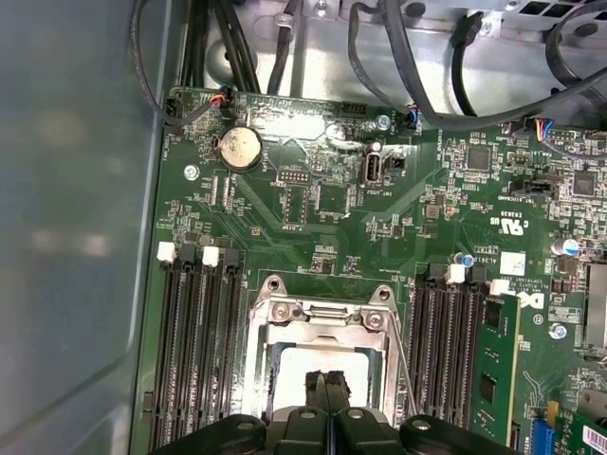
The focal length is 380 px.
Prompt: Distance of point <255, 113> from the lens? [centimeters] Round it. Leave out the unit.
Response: 19

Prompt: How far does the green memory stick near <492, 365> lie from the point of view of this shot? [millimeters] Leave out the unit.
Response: 172

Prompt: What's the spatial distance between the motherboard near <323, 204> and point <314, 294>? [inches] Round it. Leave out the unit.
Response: 2

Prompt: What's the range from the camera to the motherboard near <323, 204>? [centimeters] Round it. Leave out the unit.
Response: 19

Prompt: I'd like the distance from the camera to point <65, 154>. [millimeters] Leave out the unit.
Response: 116

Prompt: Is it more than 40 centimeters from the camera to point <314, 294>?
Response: no

